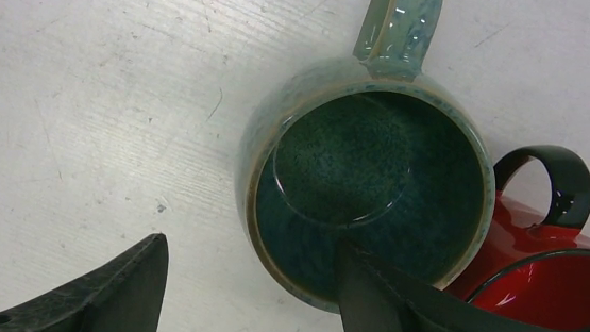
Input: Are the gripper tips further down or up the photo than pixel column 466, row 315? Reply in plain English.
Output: In the photo, the gripper tips appear further up.
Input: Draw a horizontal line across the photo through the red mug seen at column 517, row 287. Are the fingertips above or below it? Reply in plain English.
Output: In the photo, the fingertips are above the red mug seen at column 517, row 287.
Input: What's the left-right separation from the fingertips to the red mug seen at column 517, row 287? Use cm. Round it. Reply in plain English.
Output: In the left-right direction, the red mug seen at column 517, row 287 is displaced from the claw by 15 cm to the right.
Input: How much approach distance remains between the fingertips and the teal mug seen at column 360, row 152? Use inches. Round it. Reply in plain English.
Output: Moving straight along its axis, the tool tip reaches the level of the teal mug seen at column 360, row 152 after 3 in.
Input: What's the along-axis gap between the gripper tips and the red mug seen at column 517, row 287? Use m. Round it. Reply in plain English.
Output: The approach depth from the fingertips to the red mug seen at column 517, row 287 is about 0.03 m.
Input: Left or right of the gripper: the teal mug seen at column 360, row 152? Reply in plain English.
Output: With the gripper as reference, the teal mug seen at column 360, row 152 sits to the right.
